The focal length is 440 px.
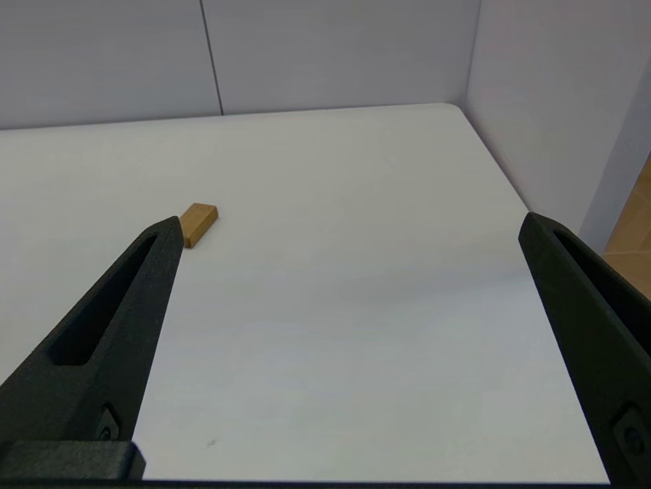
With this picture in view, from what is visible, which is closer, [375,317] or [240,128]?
[375,317]

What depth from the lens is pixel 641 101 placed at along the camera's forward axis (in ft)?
0.978

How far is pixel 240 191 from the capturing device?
51.8cm

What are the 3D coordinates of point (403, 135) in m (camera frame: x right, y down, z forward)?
(0.107, -0.151, 0.614)

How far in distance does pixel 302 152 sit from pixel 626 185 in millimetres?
370

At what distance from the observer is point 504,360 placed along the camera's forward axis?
31.2 centimetres

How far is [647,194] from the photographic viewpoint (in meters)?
2.088

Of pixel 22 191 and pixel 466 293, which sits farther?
pixel 22 191

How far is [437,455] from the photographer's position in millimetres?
260

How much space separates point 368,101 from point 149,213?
0.401m

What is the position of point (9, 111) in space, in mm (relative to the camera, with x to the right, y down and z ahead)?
(-516, -216, 691)

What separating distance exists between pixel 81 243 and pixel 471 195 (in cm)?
42.0

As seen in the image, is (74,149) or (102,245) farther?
(74,149)

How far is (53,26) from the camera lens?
0.612 m

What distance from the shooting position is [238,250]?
1.394 feet

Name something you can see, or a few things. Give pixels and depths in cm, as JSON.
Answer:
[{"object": "brown slab", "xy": [199, 223], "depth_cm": 44.0}]

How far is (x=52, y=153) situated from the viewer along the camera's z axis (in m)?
0.624

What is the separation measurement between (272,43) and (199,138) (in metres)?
0.177
